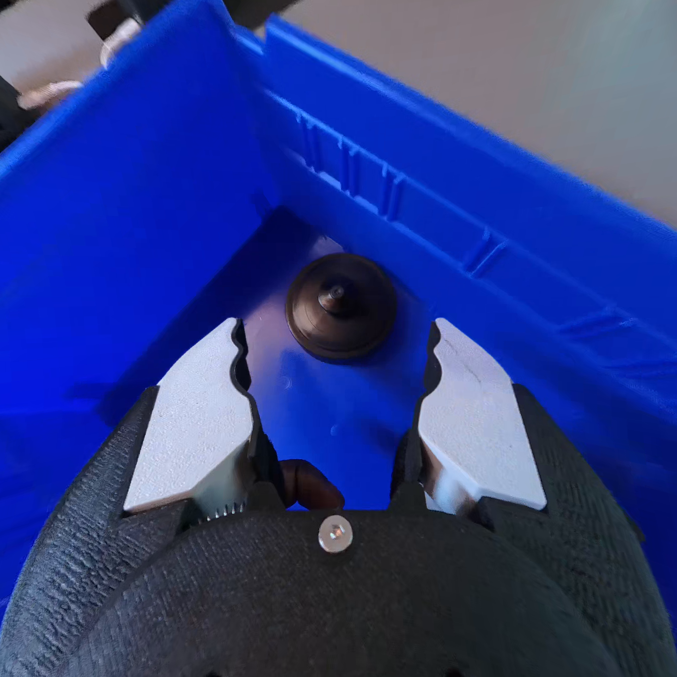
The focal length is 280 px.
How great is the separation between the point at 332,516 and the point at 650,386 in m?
0.13

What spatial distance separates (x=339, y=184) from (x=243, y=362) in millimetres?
100

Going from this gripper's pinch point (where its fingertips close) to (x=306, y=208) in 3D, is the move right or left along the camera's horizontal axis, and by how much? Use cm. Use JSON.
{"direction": "left", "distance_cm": 2.0}

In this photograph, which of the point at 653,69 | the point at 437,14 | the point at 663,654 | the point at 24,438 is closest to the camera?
the point at 663,654

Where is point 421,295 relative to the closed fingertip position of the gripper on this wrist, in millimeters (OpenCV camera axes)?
(50, -16, 26)

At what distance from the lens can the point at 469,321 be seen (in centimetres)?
15.7

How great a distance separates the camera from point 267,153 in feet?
0.53

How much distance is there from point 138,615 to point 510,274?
0.448 ft

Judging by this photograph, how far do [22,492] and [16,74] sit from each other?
35.9 cm

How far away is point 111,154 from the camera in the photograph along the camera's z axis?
0.11 metres

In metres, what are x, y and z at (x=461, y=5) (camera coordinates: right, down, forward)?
(0.097, -0.264, 0.225)

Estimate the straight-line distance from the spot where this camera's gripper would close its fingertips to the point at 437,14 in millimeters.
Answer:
271

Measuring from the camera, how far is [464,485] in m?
0.06

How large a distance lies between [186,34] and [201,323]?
0.446 ft

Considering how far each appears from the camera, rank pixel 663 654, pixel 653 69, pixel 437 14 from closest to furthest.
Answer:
pixel 663 654 → pixel 653 69 → pixel 437 14

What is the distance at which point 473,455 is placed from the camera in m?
0.07

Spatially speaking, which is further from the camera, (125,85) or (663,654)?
(125,85)

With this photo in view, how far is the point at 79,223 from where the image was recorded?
119 mm

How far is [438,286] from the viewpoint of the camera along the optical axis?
5.94 inches

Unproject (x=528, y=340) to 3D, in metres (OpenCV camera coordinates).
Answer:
(0.090, 0.001, 0.135)

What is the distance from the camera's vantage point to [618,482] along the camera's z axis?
149mm

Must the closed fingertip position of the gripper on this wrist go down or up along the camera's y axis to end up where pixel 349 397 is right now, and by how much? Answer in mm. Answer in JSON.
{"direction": "down", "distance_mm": 45}

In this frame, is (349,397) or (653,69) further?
(653,69)

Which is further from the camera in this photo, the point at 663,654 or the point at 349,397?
the point at 349,397

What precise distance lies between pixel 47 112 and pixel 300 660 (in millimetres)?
382

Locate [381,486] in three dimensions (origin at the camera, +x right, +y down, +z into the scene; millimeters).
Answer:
(24, 82, 158)

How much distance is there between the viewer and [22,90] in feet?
0.80
